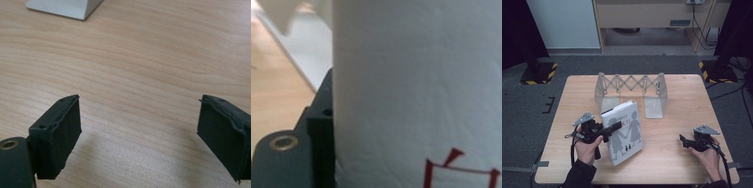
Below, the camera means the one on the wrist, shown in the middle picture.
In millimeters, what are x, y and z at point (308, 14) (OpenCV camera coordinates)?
(-87, -102, 422)

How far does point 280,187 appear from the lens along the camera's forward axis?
0.064 m

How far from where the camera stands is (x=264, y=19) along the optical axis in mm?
372

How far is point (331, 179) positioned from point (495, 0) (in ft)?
0.183

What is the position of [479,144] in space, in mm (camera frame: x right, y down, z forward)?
(17, 8, 55)

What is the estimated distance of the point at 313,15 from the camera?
42.6 cm

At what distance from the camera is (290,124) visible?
0.956 ft

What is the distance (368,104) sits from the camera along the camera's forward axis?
2.27 inches

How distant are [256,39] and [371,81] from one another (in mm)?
318

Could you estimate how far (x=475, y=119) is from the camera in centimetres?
5.3

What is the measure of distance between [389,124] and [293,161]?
26 mm

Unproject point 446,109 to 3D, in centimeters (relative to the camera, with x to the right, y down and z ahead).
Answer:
(1.1, 0.2, 5.4)

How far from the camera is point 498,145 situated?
2.16 inches

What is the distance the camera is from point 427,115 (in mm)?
55

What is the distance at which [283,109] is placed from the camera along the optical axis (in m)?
0.300

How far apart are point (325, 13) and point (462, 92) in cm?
39.4
